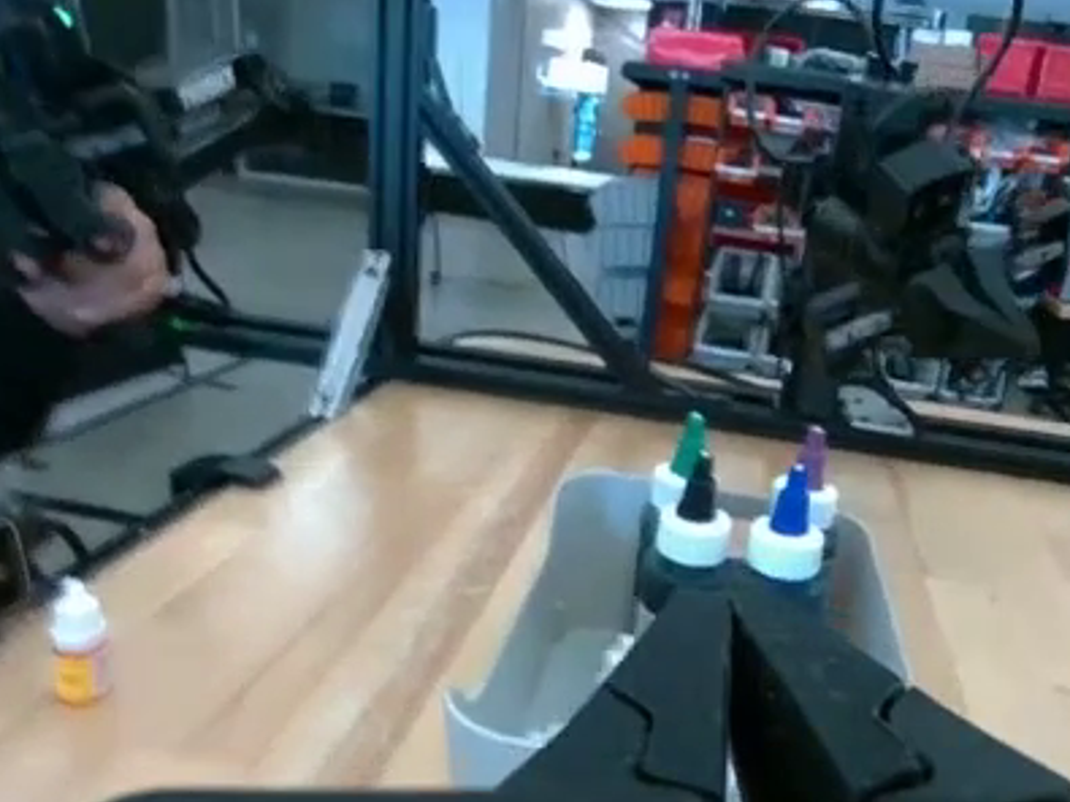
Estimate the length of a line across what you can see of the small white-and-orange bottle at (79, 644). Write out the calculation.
Actual span ≈ 4.9 cm
Endpoints: (76, 580), (82, 705)
Apparent span = √((82 − 76)² + (705 − 580)²) = 125 px
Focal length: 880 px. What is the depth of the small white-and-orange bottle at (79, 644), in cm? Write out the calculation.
Depth = focal length × actual span ÷ apparent span = 880 × 4.9 ÷ 125 = 34.5 cm
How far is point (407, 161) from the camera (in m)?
0.68
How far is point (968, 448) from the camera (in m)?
0.70
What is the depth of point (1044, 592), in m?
0.52
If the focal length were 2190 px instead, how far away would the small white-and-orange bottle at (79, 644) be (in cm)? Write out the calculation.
Depth = focal length × actual span ÷ apparent span = 2190 × 4.9 ÷ 125 = 85.8 cm
